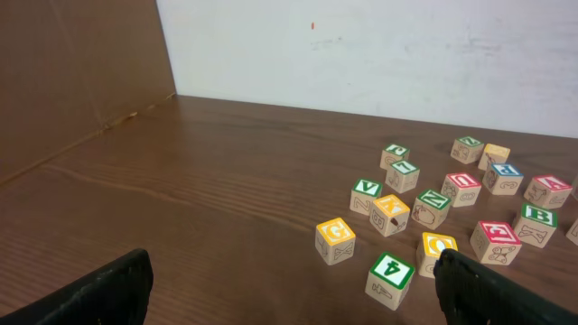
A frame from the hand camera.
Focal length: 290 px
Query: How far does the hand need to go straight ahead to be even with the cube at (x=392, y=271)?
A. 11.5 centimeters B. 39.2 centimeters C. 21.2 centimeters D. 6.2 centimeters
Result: A
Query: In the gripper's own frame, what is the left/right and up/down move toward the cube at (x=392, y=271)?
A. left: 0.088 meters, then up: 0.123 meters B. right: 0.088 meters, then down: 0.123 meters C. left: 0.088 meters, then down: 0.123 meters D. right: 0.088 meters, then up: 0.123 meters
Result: B
